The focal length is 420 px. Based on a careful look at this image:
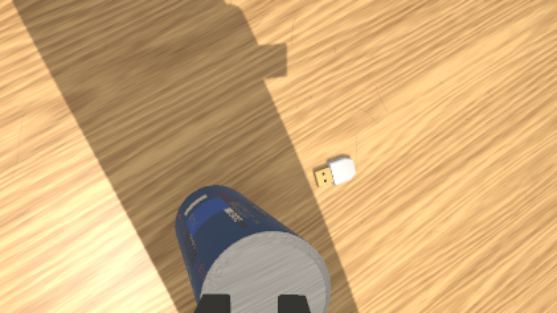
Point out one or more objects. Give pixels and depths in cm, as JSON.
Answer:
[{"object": "USB stick", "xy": [335, 172], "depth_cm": 30.1}, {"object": "can", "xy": [248, 266], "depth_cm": 15.3}]

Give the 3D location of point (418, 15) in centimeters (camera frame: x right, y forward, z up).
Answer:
(10.5, 32.0, 10.6)

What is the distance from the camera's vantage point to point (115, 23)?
25.6 cm

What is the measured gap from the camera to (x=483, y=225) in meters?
0.356

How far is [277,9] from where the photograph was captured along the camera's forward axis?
28.6cm

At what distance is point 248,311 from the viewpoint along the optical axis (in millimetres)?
154

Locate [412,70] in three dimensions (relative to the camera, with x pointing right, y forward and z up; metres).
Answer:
(0.101, 0.322, 0.065)

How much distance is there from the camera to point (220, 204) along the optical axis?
21.8cm

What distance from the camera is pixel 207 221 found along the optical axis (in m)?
0.199

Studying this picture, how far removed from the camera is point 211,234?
18.0 centimetres

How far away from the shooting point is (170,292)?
0.278 m
